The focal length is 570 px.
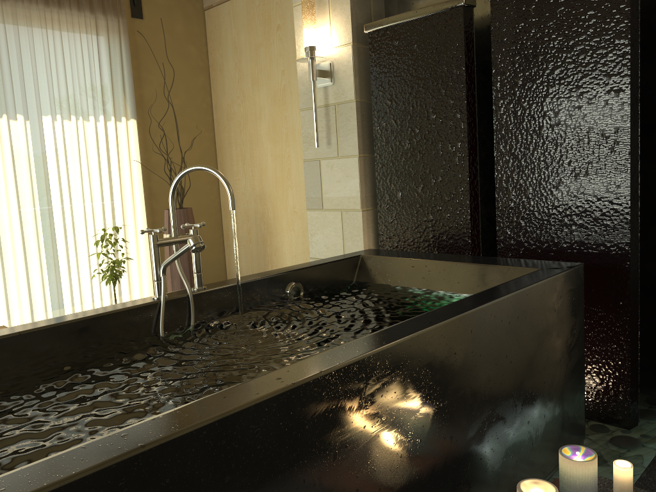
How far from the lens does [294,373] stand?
1172 millimetres

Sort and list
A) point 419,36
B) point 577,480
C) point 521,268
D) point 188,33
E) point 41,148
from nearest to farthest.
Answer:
1. point 577,480
2. point 521,268
3. point 419,36
4. point 41,148
5. point 188,33

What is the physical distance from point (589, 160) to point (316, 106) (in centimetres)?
153

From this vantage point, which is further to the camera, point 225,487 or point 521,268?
point 521,268

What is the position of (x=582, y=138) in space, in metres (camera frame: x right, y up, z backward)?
(1.06, 0.41, -2.37)

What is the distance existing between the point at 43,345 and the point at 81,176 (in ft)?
8.16

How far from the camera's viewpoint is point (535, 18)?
2445 millimetres

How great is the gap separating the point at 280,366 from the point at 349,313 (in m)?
0.56

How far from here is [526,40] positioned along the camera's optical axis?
249 cm

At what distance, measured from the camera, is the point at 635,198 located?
7.53 ft

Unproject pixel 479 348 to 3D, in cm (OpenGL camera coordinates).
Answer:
(43, -32, -162)

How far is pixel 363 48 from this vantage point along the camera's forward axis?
10.6 ft

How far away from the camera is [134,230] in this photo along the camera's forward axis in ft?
13.8

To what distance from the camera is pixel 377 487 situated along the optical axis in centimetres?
131

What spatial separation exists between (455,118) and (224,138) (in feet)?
7.78

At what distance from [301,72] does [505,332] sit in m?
2.27

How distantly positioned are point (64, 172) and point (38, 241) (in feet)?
1.64

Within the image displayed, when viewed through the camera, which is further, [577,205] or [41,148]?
[41,148]

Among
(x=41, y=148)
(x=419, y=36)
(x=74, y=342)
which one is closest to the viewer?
(x=74, y=342)

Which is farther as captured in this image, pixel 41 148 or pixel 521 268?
pixel 41 148

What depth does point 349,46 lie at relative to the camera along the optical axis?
3.17 meters

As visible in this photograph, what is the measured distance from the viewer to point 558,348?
6.63ft

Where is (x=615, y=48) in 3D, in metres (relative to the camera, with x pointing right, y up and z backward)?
(1.13, 0.75, -2.24)
